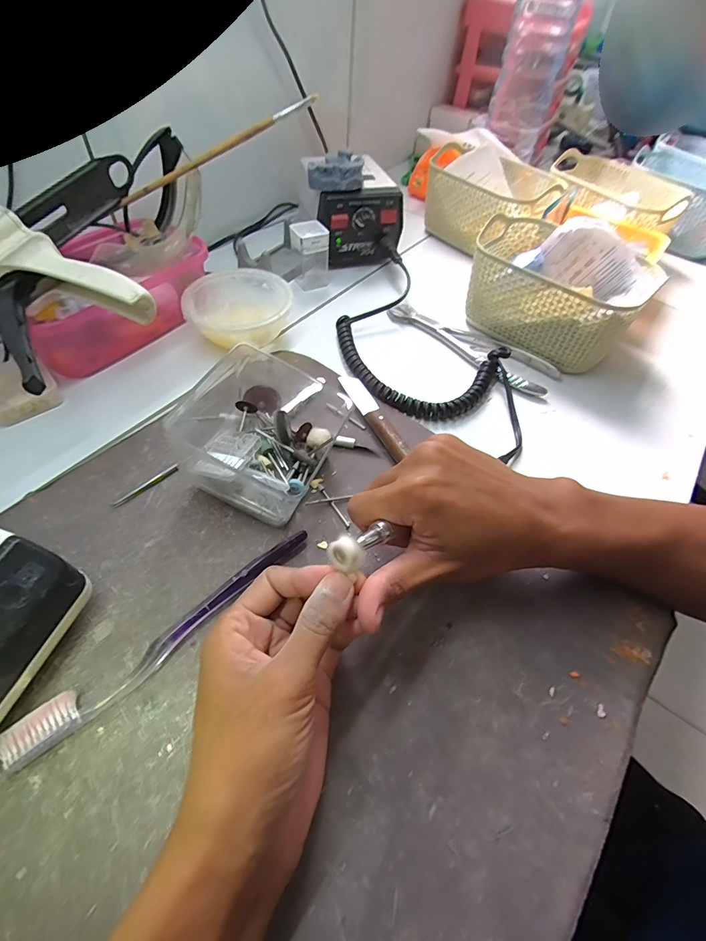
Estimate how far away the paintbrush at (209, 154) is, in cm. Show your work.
Opposite edges: (120, 205), (317, 96)
Physical span across the line of sight: about 20.2 cm
Apparent span = sqrt((317 - 120)^2 + (205 - 96)^2) = 225 px
Focal length: about 420 px
Depth = focal length * physical span / apparent span = 420 * 20.2 / 225 = 37.7 cm
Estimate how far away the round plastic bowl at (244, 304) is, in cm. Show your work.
Opposite edges: (181, 306), (292, 306)
Physical span across the line of sight: about 11.3 cm
Apparent span = 292 - 181 = 111 px
Depth = focal length * physical span / apparent span = 420 * 11.3 / 111 = 42.8 cm
